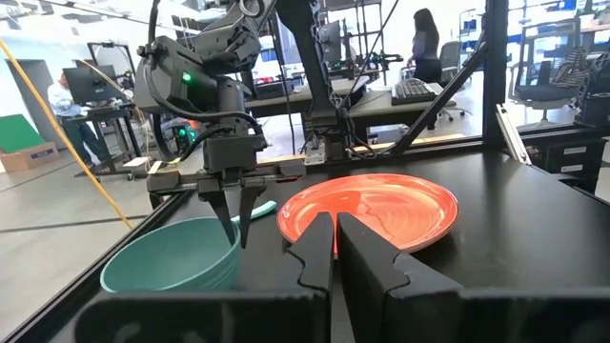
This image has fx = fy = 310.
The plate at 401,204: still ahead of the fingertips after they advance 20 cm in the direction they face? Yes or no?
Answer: Yes.
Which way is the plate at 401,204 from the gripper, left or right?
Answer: Compared with the jaws, the plate at 401,204 is off to the right.
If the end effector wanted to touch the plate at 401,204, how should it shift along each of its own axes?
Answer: The TCP reaches the plate at 401,204 after a tool-frame translation of 14.2 cm to the right, 16.1 cm down and 35.9 cm forward.
